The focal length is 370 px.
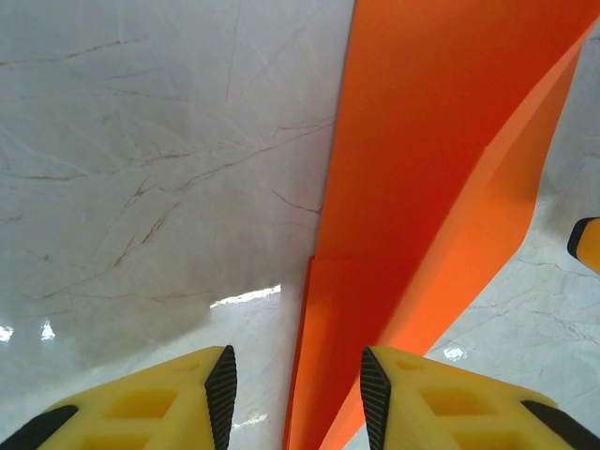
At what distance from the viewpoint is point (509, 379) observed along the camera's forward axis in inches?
7.17

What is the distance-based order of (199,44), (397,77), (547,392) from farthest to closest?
(547,392), (397,77), (199,44)

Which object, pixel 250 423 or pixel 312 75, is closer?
pixel 312 75

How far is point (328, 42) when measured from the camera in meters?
0.10

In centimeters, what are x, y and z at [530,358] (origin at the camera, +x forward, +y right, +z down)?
(18.5, 11.9, 6.7)

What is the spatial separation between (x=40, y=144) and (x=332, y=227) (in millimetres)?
77

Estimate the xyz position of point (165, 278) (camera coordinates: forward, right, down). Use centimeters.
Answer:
(9.7, -3.4, 1.4)

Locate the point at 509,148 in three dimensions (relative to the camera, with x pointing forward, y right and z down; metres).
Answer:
(0.135, 0.079, -0.029)

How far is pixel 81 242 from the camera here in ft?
0.28

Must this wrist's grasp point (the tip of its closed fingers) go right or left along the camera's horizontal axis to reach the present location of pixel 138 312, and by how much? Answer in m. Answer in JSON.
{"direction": "left", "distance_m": 0.042}

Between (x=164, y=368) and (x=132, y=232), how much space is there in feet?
0.11

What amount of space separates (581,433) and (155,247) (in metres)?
0.09

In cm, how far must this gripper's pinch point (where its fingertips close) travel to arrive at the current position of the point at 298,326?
2.7

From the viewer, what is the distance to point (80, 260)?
88 millimetres

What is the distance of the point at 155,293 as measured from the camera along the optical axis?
0.320 feet

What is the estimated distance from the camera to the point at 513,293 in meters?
0.16

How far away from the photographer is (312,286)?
0.12 metres

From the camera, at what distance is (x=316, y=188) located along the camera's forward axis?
10.8 cm

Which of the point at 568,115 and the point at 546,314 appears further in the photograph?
the point at 546,314

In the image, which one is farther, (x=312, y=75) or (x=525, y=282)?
(x=525, y=282)

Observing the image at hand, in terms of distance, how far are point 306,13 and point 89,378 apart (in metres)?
0.11

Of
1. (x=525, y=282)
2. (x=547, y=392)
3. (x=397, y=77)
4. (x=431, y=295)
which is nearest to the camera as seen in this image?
(x=397, y=77)

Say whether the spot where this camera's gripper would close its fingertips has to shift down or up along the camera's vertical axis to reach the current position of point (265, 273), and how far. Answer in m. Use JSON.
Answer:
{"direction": "up", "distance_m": 0.021}

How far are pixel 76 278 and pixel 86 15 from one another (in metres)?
0.06

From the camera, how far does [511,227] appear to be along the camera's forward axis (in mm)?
148

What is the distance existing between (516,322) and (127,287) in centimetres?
16.7

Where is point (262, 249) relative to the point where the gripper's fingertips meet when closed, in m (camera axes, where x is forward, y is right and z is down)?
(0.014, -0.010, -0.028)
